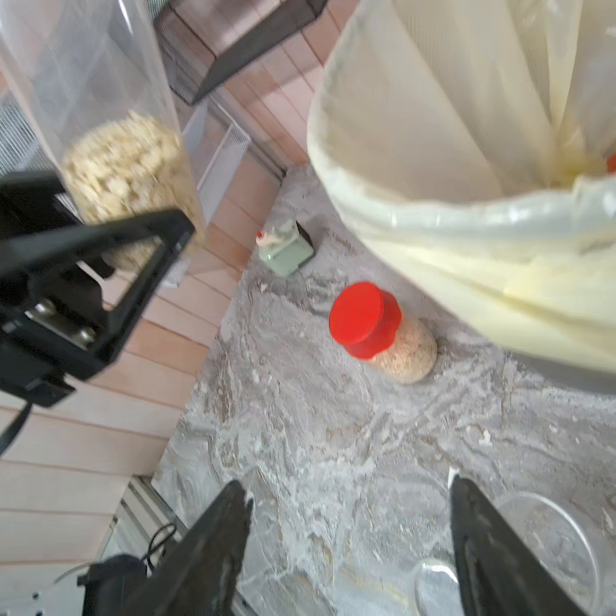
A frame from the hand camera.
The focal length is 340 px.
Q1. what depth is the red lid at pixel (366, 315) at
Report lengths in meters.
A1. approx. 0.328 m

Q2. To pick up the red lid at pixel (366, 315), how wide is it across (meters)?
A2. approx. 0.071 m

